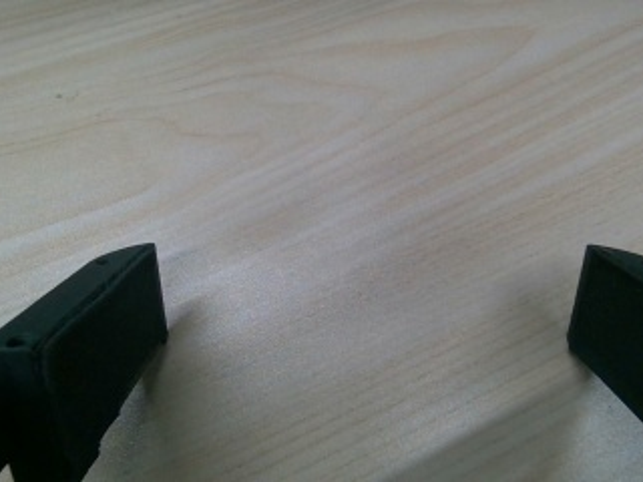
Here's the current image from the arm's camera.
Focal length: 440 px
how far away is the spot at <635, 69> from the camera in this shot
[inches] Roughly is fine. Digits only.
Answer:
5
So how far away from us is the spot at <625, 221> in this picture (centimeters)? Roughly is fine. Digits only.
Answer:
11
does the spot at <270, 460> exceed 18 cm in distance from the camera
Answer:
no
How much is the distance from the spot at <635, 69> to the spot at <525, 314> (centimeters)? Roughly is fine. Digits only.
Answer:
9
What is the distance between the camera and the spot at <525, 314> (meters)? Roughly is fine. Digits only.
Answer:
0.10
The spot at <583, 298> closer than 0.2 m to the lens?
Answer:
yes
